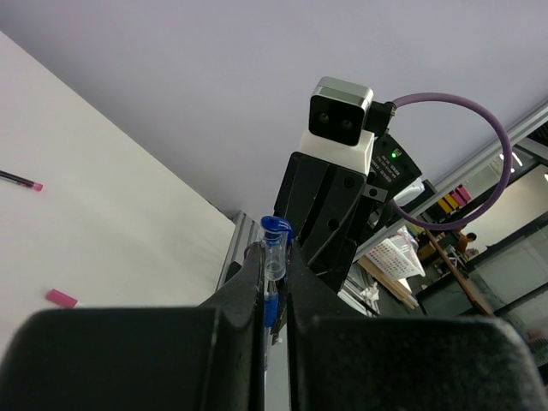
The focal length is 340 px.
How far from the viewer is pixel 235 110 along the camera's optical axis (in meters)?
0.75

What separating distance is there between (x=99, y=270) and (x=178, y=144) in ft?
1.33

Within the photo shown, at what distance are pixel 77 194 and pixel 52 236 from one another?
3.76 inches

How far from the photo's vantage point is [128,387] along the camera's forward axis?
30 millimetres

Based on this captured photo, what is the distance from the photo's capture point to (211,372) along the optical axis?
1.41 inches

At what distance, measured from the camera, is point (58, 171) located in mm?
512

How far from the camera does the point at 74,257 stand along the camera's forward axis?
44.0 cm

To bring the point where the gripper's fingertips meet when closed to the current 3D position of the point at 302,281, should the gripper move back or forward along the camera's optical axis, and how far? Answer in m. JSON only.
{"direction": "back", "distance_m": 0.051}

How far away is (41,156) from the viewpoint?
1.663 ft

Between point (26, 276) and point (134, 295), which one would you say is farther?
point (134, 295)

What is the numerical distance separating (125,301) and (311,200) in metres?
0.34

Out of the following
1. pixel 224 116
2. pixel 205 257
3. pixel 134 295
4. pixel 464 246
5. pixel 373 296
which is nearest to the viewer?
pixel 134 295

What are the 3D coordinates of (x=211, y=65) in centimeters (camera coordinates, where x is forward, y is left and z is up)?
(70.4, 14.3, 29.8)

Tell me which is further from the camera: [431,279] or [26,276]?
[431,279]

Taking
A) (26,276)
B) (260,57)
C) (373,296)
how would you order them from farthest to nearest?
1. (373,296)
2. (260,57)
3. (26,276)

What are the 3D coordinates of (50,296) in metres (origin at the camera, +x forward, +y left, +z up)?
(0.381, 0.262, -0.103)

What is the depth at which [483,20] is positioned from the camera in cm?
63.8

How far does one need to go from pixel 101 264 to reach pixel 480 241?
5.01m

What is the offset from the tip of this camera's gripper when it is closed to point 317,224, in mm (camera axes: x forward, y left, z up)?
(85, -28, 6)

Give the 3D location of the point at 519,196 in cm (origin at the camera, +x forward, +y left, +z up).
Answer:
(450.6, -326.1, 14.2)

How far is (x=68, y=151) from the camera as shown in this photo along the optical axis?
0.56m

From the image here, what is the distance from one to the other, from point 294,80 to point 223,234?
0.36 meters

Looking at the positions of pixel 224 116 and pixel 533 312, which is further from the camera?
pixel 533 312

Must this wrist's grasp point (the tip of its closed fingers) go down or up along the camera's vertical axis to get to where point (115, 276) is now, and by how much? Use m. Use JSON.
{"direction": "down", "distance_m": 0.079}

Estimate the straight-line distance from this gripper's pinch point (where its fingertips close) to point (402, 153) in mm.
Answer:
208

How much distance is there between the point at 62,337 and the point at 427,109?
80.3 centimetres

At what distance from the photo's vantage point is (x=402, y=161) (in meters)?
0.31
